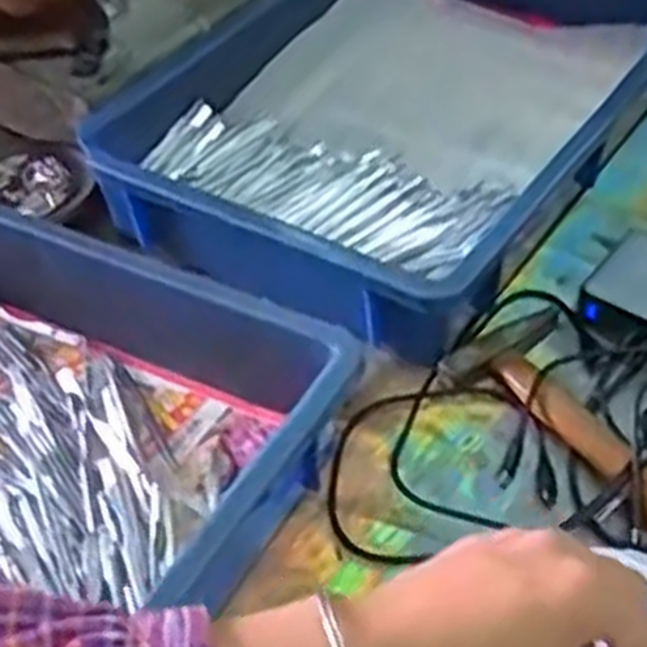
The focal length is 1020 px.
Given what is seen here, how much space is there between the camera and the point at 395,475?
54.2 cm

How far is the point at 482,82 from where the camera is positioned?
2.710 feet

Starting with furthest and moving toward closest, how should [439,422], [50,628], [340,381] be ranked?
[439,422] → [340,381] → [50,628]

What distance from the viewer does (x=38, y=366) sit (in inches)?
24.20

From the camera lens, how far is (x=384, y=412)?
1.883 ft

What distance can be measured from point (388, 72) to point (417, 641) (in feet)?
1.92

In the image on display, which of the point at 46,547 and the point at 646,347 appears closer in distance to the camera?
the point at 46,547

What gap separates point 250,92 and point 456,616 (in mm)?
517

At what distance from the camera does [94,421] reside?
22.46 inches

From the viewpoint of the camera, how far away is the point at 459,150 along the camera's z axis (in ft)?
2.47

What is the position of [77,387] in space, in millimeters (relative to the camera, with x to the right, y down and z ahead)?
(-142, 37, 599)

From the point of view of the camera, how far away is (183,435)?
575 mm

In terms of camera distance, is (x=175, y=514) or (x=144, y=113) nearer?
(x=175, y=514)

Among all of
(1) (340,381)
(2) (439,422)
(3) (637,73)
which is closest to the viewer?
(1) (340,381)

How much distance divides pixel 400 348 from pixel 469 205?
0.10m

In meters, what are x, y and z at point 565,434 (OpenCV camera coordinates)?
(0.134, 0.061, 0.554)

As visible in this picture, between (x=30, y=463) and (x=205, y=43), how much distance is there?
356 mm

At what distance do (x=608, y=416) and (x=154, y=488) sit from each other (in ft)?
0.83

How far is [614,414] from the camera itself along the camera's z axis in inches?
22.55

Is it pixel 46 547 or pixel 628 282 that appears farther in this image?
pixel 628 282

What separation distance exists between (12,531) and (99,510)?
43 millimetres

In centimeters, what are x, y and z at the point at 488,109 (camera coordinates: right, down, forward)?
(13.0, -16.8, 80.4)

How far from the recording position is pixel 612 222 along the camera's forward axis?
71.0 centimetres
